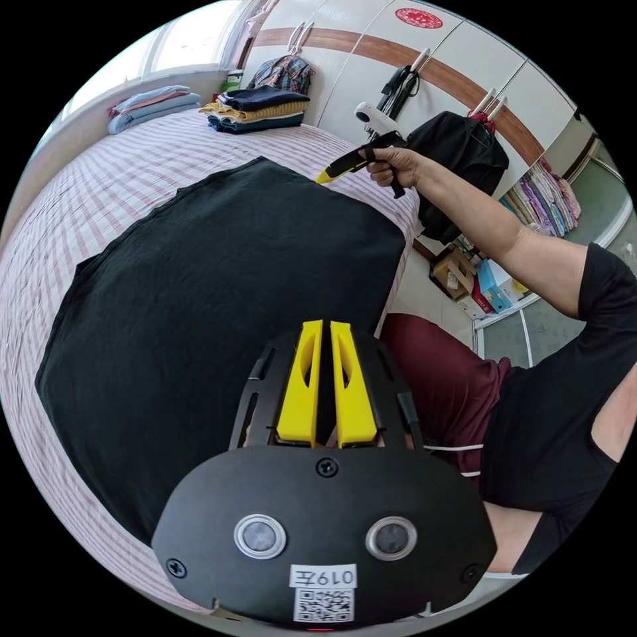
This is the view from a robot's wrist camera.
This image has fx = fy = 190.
1. I need the actual distance from the spot at 245,344 to the spot at 322,250, not the on-screen one. Use mm.
229 millimeters
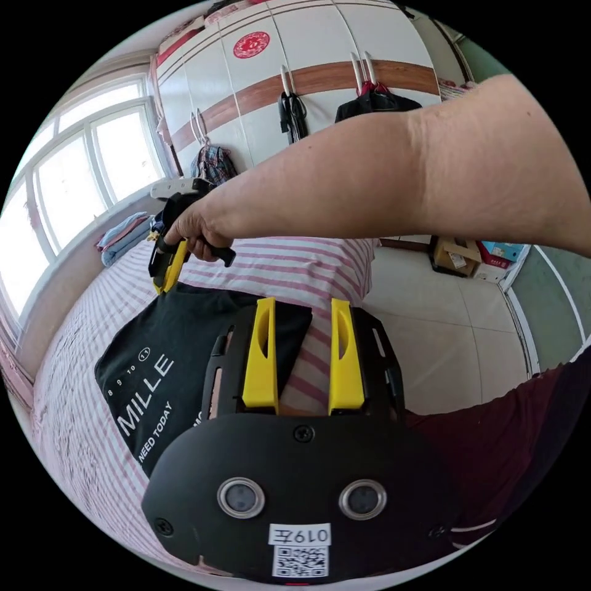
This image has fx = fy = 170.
2. I need the actual distance from the spot at 197,327 to the spot at 418,279, not the on-screen one. Use mm.
1949 millimeters
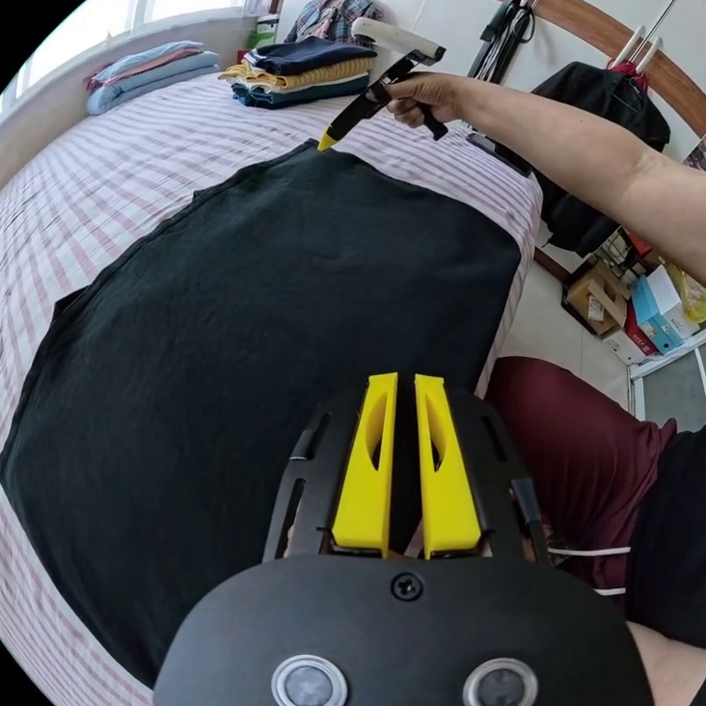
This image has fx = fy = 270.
3. I need the actual distance from the spot at 203,556 to the spot at 562,422, not the on-screen one. Use mm.
519 millimeters
